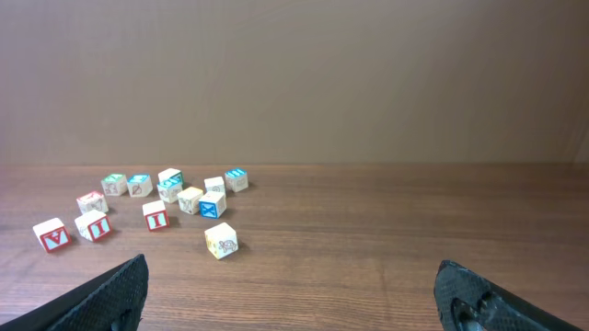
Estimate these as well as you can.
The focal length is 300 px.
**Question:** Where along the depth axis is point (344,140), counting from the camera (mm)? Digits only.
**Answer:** 621

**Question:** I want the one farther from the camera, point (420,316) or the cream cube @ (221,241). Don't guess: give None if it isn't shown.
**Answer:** cream cube @ (221,241)

